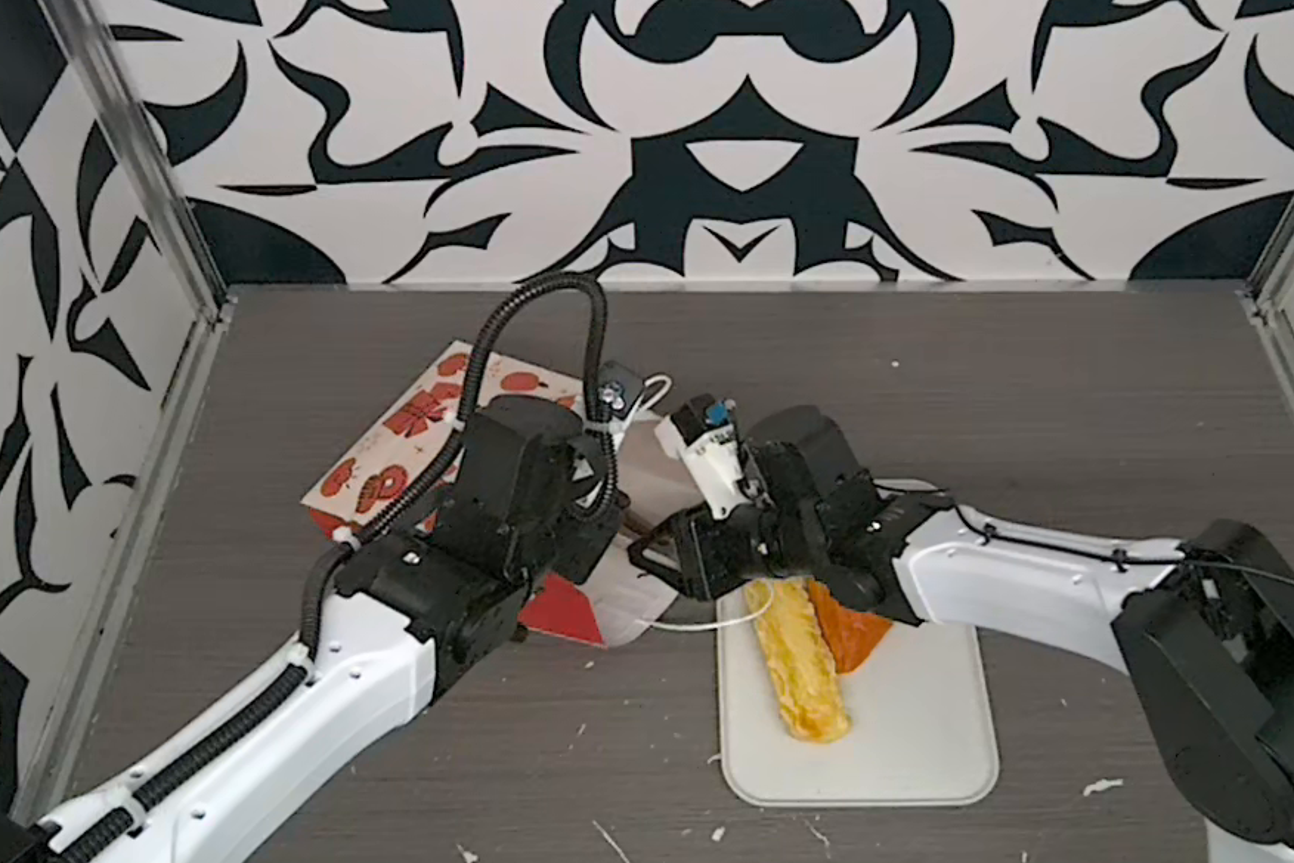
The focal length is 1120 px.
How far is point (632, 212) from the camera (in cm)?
119.6
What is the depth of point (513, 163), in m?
1.153
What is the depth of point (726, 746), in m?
0.894
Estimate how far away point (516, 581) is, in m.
0.621
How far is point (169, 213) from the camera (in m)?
1.164
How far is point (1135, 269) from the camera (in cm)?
126.2
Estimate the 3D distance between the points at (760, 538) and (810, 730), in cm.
18.6
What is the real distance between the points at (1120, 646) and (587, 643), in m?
0.459
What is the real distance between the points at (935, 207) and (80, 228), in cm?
84.8
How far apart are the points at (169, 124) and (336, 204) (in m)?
0.174
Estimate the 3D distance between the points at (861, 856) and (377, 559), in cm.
47.5
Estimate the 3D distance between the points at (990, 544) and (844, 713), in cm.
30.8
